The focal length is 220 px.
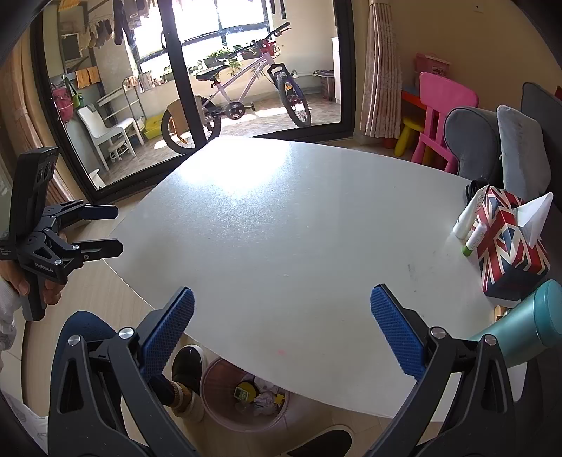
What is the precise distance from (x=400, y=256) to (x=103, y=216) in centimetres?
43.4

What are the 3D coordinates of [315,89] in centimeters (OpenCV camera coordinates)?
(44.2, -180.9, 237.5)

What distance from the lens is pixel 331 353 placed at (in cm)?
22.0

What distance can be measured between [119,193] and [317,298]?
1.787 metres

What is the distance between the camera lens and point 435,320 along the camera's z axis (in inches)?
8.56

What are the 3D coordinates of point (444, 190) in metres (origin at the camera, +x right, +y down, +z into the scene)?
(0.371, -0.086, 0.383)

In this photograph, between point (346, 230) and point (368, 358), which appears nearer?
point (368, 358)

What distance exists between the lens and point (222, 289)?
29.9 centimetres

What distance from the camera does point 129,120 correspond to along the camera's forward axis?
6.299ft

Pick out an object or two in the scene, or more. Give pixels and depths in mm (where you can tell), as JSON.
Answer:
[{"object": "Union Jack tissue box", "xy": [509, 246]}, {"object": "bin", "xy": [218, 404], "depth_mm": 396}, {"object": "teal bottle", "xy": [527, 323]}, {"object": "table", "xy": [299, 229], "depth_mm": 362}]

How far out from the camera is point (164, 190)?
513 mm

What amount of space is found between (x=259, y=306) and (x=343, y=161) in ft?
1.270

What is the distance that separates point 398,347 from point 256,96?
2.989 metres

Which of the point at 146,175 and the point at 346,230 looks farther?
the point at 146,175

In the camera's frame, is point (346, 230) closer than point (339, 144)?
Yes

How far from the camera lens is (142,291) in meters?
0.307

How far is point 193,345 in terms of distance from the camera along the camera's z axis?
2.073 feet

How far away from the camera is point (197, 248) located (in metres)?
0.359
